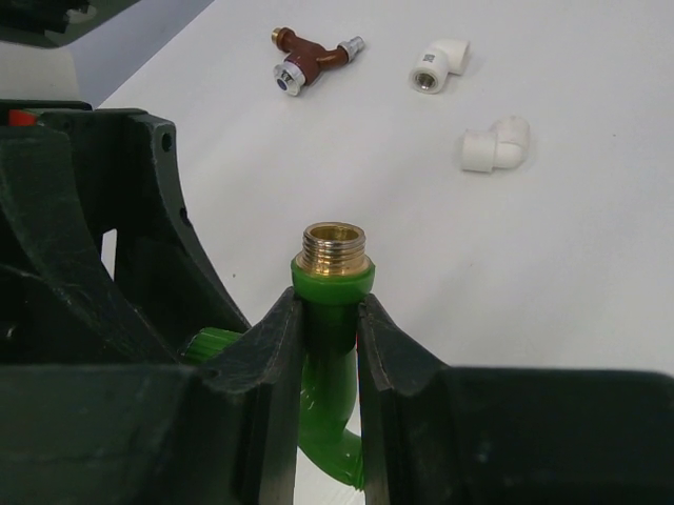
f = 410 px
Tell me the distance between the camera and point (514,17). Round it. Answer in a sentence.
Answer: The distance between the lens and point (514,17) is 0.46 meters.
How far away from the viewer does point (290,254) sit? Round it. Answer in a sentence.
Answer: Seen from the camera, point (290,254) lies at a depth of 0.41 meters.
farther from camera: point (513,336) or point (300,260)? Answer in a sentence.
Answer: Comparing point (300,260) and point (513,336), the more distant object is point (513,336).
I'd like the distance from the camera to point (448,248). Round it. Answer in a sentence.
Answer: In this image, the depth of point (448,248) is roughly 0.38 meters.
camera to point (91,287) distance pls
Round it. Answer in a sentence.
Answer: Point (91,287) lies at roughly 0.12 meters from the camera.
